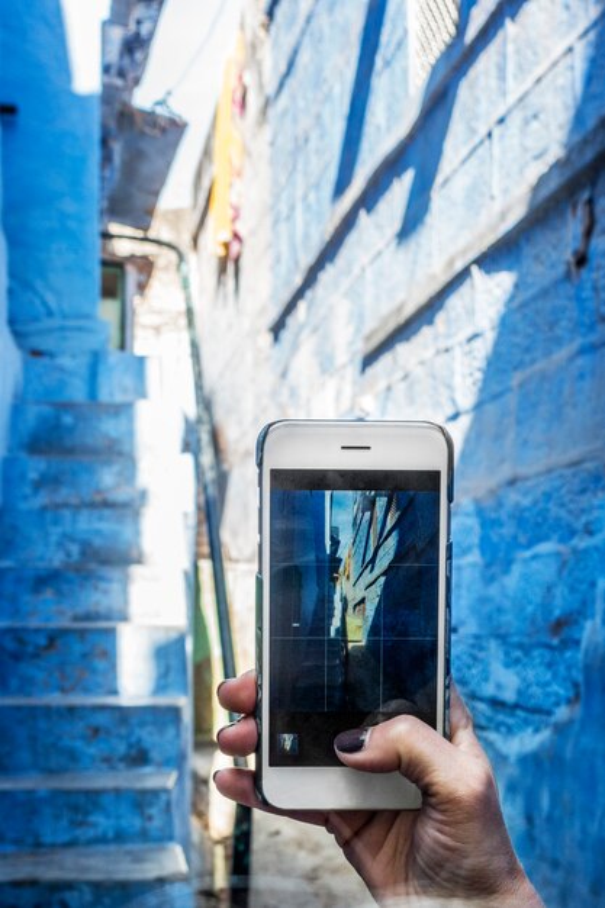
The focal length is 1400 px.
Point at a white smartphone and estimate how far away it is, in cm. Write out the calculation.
Pixel: (348, 601)
Endpoints: (331, 807), (366, 424)
Apparent size = sqrt((366 - 331)**2 + (807 - 424)**2) = 385 px
True size ~ 13.8 cm
Distance from the camera = focal length * true size / apparent size = 1400 * 13.8 / 385 = 50.2 cm
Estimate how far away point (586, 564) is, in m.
0.72
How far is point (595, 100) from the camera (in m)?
0.73
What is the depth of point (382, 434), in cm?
51.9
